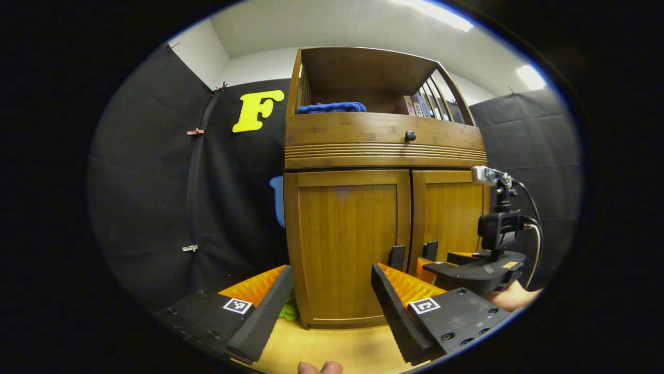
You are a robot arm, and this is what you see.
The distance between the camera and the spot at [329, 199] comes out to 35.1 cm.
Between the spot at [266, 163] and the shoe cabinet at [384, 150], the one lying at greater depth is the spot at [266, 163].
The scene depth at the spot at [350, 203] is 35.0 cm.
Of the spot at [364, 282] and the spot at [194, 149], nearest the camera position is the spot at [364, 282].
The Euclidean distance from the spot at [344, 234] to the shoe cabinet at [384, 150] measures 22.6 cm.
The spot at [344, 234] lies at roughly 35.0 cm from the camera.
